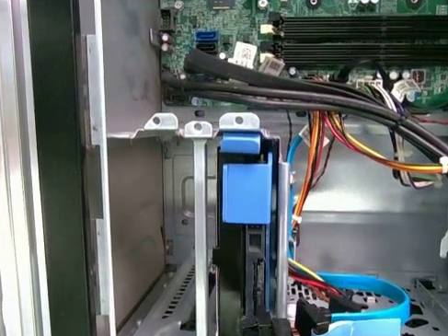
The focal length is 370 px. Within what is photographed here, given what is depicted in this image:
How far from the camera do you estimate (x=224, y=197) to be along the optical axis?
162mm

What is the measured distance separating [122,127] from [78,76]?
3.42 inches

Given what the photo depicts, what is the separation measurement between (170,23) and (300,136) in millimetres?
138

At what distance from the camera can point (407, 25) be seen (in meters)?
0.269

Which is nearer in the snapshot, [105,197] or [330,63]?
[105,197]

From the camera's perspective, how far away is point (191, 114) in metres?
0.312

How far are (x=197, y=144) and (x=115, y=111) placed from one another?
0.285ft

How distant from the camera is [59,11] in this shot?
5.77 inches

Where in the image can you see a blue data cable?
(398,308)

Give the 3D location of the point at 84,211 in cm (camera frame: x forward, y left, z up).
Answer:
(15.6, 5.9, -1.8)

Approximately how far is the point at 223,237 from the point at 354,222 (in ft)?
0.603

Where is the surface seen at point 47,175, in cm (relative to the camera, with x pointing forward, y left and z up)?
(15.5, 7.3, -0.3)

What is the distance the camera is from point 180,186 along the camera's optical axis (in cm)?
32.5

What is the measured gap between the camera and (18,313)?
1.212ft

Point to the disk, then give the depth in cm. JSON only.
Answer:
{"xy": [231, 273], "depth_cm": 17.1}

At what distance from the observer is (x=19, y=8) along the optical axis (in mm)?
337

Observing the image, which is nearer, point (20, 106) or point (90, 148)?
point (90, 148)

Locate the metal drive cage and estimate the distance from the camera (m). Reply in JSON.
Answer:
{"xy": [162, 122], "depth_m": 0.162}

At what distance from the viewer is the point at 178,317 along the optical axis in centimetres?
22.1

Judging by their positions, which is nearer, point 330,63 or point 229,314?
point 229,314
